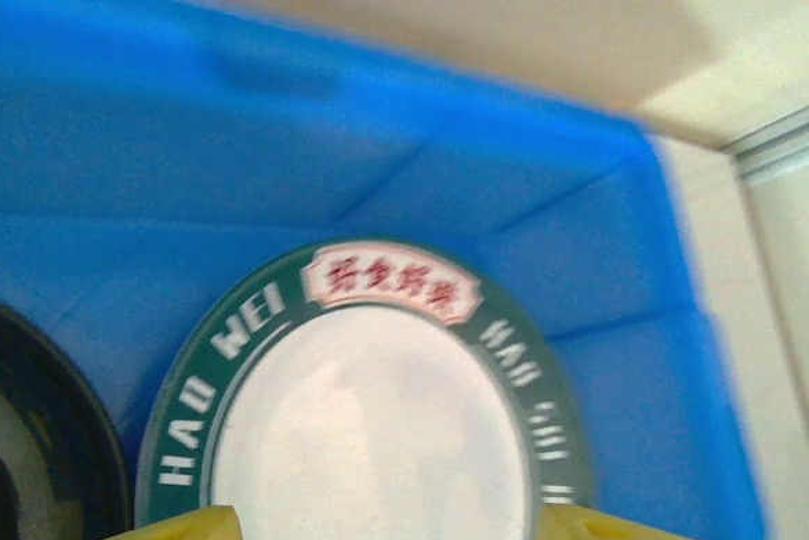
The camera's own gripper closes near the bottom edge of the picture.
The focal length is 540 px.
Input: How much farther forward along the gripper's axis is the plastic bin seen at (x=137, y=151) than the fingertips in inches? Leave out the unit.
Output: 3.1
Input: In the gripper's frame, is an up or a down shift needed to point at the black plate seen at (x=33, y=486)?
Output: down
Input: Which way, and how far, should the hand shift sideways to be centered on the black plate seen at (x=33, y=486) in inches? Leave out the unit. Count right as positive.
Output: -3.6
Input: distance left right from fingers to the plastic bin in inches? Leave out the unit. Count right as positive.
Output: -2.6
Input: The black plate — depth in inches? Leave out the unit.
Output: 5.4
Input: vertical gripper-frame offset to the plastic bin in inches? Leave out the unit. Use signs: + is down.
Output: -2.1
